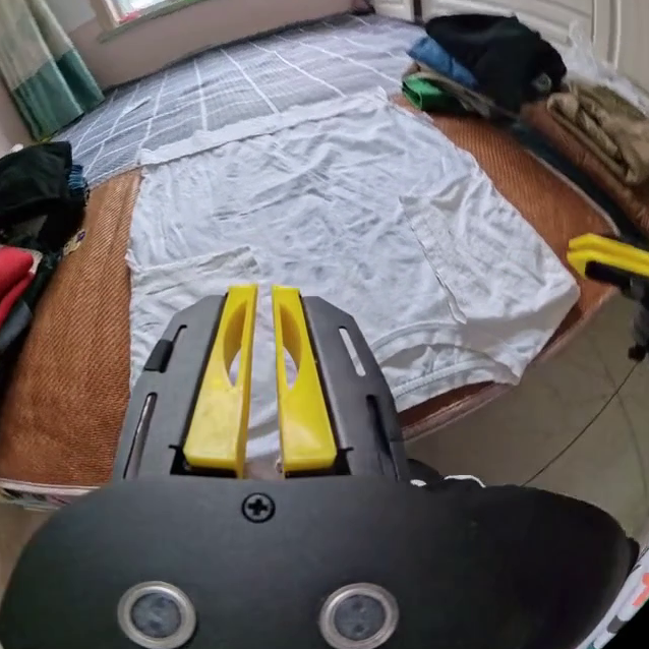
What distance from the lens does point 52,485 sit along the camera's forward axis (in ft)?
1.338

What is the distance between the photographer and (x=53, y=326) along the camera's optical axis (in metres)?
0.594

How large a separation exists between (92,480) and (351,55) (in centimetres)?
267.2

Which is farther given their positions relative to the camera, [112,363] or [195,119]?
[195,119]

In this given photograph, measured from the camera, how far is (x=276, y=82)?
4.507 ft

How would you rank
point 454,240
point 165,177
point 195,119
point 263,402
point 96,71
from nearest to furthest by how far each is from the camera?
point 263,402 < point 454,240 < point 165,177 < point 195,119 < point 96,71

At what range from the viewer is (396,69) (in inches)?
52.46

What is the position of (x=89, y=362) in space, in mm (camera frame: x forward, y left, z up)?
(551, 571, -114)

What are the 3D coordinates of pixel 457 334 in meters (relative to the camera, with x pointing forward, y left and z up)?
(0.577, -0.277, -0.025)

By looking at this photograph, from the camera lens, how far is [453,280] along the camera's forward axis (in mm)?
624

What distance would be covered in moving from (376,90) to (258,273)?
126.2cm

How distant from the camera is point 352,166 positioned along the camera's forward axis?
865 mm

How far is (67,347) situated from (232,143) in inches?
38.78

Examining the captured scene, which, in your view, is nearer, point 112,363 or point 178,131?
point 112,363

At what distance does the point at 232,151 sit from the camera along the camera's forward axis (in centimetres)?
96.2

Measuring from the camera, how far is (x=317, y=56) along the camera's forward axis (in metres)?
1.593

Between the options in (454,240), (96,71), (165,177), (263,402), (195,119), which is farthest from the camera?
(96,71)

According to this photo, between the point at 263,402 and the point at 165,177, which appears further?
the point at 165,177

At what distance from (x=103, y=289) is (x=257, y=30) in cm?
368.3

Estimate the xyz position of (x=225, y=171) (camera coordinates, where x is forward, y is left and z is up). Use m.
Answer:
(0.898, 0.344, 0.553)

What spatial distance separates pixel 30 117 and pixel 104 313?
3410 millimetres

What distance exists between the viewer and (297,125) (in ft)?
3.359

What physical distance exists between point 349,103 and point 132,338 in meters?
1.336
